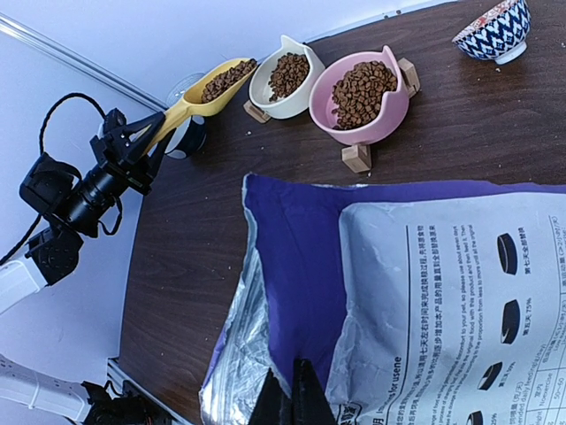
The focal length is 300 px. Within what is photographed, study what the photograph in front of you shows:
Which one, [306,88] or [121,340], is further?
[121,340]

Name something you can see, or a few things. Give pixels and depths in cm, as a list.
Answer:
- yellow scoop (181,111): 37.3 cm
- pink bowl (371,128): 31.9 cm
- patterned bowl (501,29): 21.8 cm
- cream bowl (277,107): 42.8 cm

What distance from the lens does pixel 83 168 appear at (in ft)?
2.083

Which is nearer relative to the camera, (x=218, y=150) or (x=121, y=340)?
(x=218, y=150)

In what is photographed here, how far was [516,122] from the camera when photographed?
0.262 meters

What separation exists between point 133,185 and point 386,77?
1.187ft

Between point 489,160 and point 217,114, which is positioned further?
point 217,114

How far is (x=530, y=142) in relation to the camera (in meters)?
0.248

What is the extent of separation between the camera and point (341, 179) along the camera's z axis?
382mm

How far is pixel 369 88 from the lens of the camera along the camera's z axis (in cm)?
33.7

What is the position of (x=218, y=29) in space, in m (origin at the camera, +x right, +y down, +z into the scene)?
(-0.140, -0.370, 0.528)

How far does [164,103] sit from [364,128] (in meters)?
0.697

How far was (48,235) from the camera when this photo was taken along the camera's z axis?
0.321 m

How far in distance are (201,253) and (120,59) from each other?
541mm

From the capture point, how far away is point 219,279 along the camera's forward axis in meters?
0.462

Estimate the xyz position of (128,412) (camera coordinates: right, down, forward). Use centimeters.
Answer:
(-31.0, 39.3, 43.7)

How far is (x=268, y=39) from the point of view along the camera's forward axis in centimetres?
54.6

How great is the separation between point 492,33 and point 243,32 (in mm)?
466
